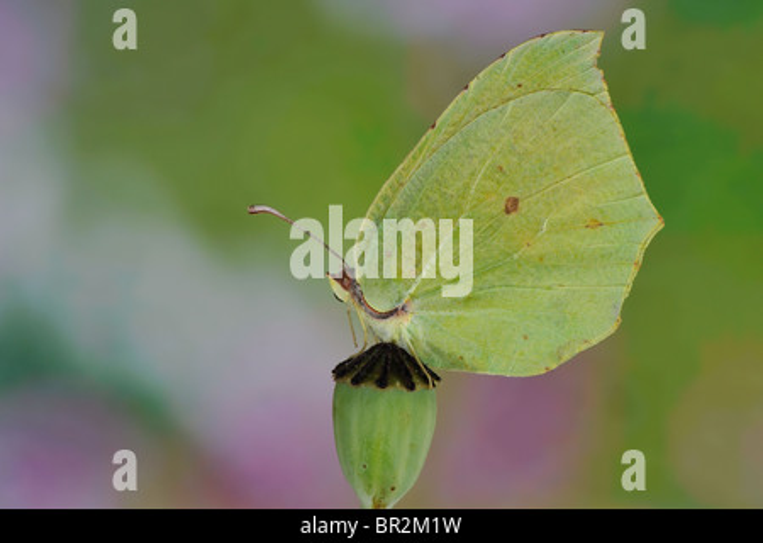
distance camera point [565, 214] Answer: Looks like 12.8 cm.
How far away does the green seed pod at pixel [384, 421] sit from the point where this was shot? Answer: Approximately 12.1 cm.
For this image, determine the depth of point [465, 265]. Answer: Depth: 12.8 cm.
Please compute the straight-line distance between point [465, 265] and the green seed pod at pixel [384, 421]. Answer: Around 1.7 cm.
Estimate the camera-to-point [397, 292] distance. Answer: 12.7 cm or so.
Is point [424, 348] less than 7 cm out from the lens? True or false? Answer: False
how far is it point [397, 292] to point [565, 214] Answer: Approximately 1.7 cm.
